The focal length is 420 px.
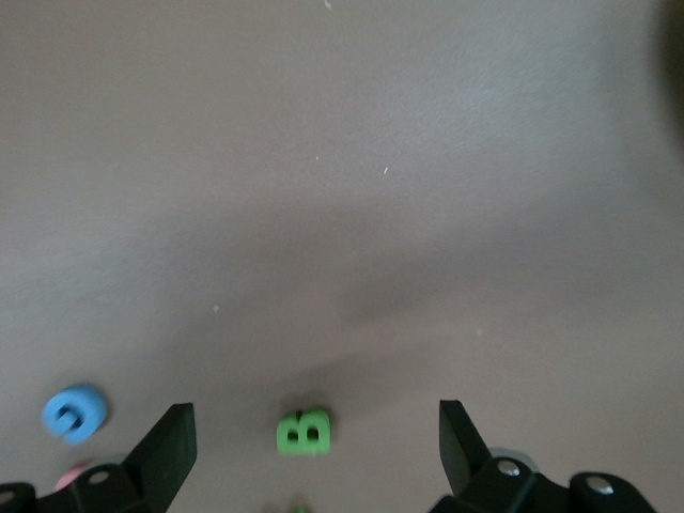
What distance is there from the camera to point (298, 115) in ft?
0.701

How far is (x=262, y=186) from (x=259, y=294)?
0.195 ft

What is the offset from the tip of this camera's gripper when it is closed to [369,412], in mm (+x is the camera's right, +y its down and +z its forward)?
(25, 31, 79)

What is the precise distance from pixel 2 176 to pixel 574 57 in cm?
30.7

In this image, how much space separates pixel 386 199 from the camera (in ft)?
0.723

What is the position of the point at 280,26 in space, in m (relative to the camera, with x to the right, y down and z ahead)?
(-0.032, -0.116, 0.206)

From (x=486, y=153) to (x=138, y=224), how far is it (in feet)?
0.627

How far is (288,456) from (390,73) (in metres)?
0.225

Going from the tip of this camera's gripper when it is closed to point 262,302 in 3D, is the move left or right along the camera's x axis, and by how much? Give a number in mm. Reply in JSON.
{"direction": "left", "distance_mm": 35}

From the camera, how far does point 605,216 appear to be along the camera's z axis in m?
0.221

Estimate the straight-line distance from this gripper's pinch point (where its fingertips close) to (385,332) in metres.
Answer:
0.080

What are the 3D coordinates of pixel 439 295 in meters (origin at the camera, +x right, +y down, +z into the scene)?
(0.053, 0.021, 0.229)

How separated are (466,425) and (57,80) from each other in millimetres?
250

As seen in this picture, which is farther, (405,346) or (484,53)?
(405,346)

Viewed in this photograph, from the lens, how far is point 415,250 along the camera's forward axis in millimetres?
225

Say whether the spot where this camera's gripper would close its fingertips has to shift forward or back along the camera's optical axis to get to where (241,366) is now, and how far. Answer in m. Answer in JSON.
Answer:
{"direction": "forward", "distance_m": 0.075}

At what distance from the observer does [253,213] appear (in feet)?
0.731

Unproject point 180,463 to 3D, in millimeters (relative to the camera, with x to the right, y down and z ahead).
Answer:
(-54, 67, 134)

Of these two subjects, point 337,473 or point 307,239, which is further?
point 337,473

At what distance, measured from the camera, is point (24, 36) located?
20.9 centimetres

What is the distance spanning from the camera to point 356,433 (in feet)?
0.804

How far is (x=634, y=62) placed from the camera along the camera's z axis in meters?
0.207

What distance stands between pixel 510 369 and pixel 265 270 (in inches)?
5.90

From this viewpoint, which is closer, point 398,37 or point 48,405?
point 398,37

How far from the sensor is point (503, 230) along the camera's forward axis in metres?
0.223
